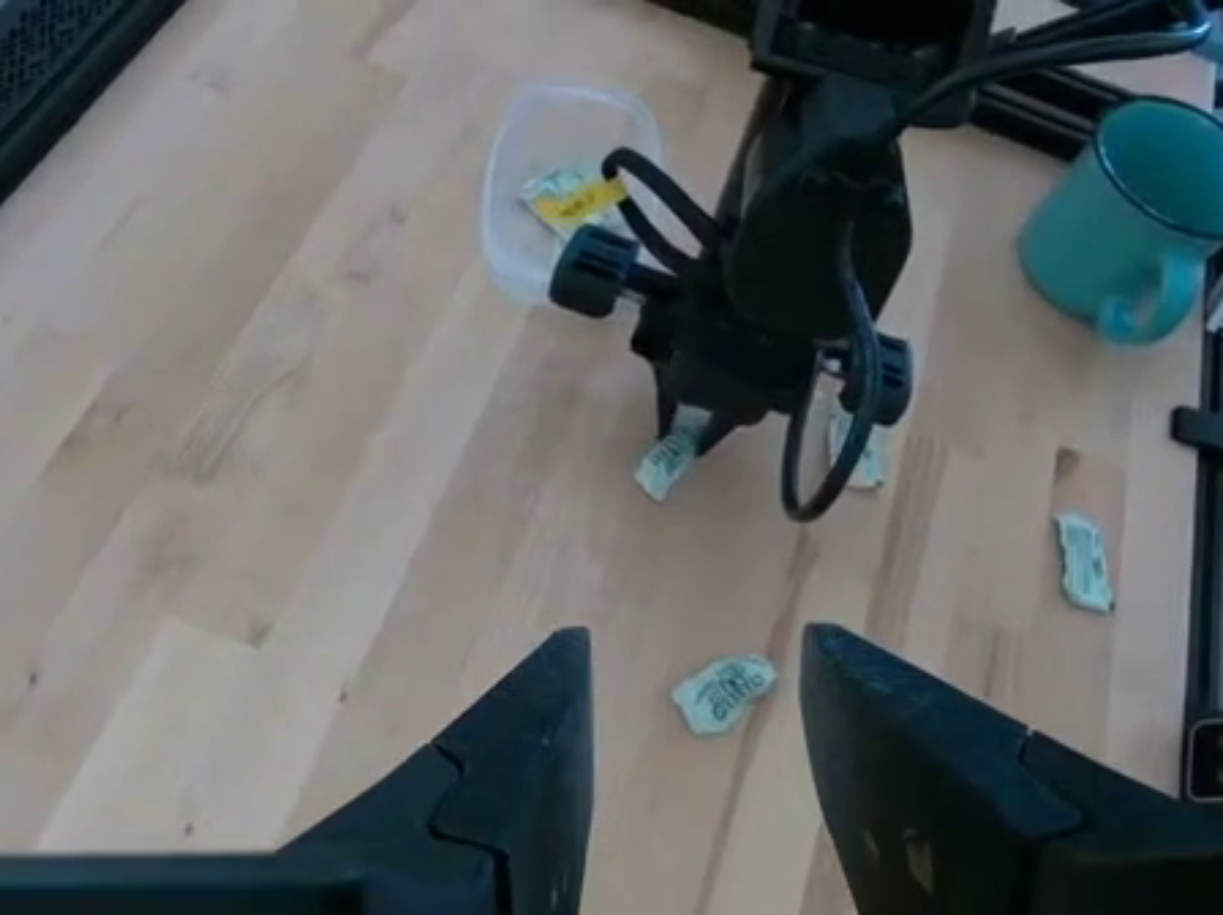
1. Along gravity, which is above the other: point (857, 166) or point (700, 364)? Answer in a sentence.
It's point (857, 166).
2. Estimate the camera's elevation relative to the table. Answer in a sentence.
It's 427mm up.
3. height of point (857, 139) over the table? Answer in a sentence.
Its height is 233mm.
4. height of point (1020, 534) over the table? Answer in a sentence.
It's 0mm up.
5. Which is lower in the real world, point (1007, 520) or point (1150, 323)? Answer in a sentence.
Point (1007, 520) is lower.
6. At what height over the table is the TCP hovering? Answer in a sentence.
I'd estimate 322mm.
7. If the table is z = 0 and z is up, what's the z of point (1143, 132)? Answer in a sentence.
Its height is 85mm.
